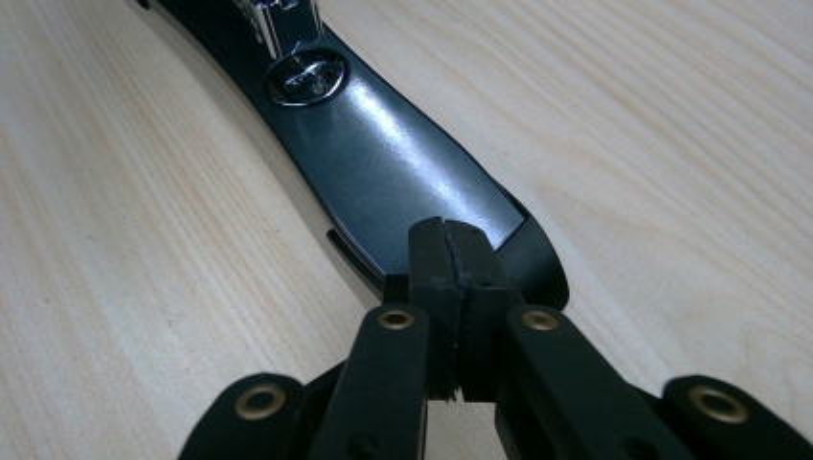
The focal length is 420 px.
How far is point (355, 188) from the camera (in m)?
0.124
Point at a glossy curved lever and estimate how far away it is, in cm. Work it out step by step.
Location: (390, 175)
Endpoints: (315, 190), (406, 99)
Size in pixels = sqrt((406 - 315)**2 + (190 - 99)**2) = 129 px
True size ~ 4.2 cm
Distance = focal length * true size / size in pixels = 420 * 4.2 / 129 = 13.7 cm
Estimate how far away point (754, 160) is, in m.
0.147
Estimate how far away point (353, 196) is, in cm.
12.3
